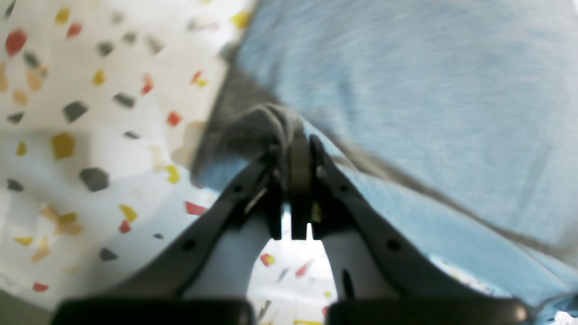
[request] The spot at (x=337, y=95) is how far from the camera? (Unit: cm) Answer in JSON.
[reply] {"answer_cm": 17.6}
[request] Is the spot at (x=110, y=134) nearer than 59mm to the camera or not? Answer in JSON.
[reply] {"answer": false}
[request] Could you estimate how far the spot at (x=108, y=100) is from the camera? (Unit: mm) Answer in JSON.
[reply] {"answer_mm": 140}
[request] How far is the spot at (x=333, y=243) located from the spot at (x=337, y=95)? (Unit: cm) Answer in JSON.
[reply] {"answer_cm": 11.6}
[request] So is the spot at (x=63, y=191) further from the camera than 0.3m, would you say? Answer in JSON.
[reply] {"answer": false}
